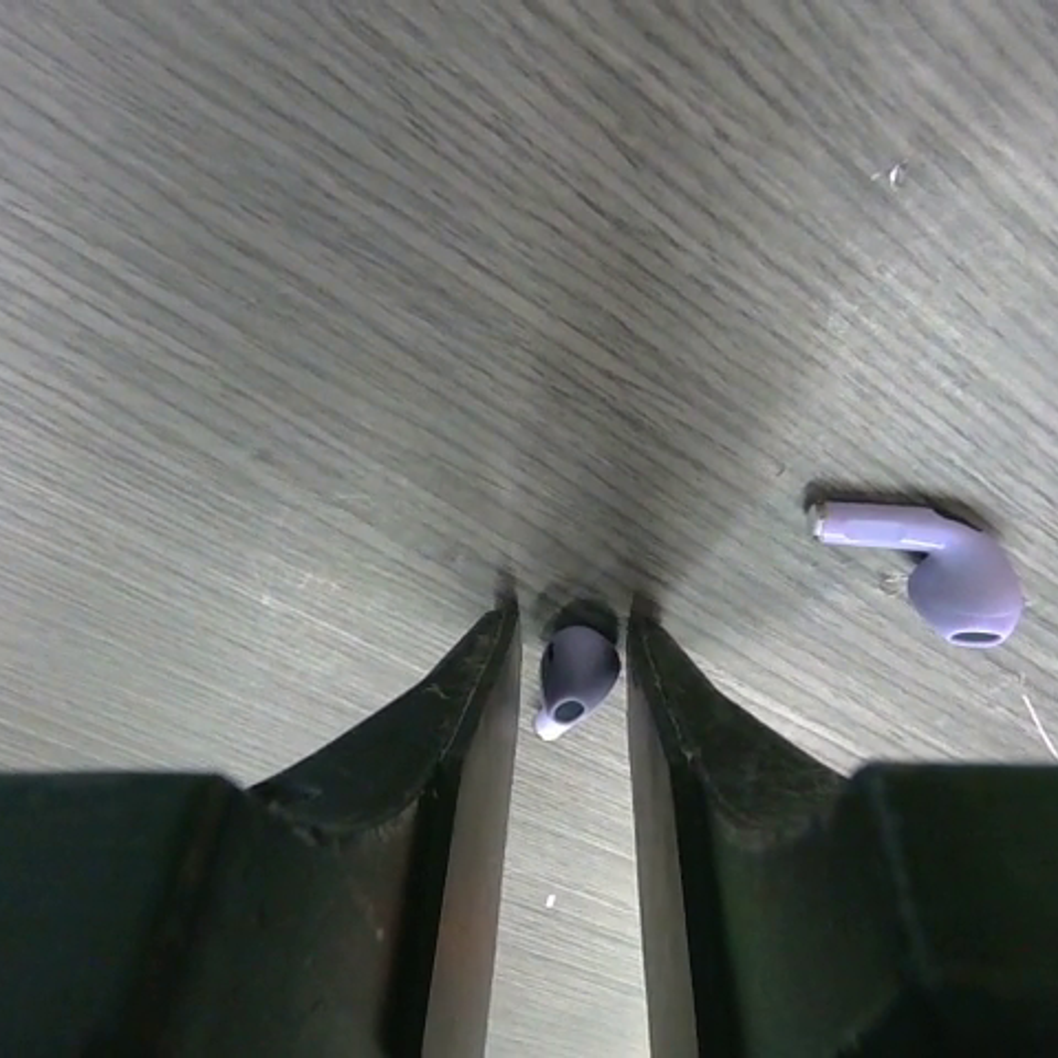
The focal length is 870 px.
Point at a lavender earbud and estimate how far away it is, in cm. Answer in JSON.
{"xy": [966, 594], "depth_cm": 12.1}
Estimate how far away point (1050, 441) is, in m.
0.116
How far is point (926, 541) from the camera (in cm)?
12.3
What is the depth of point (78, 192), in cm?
10.2
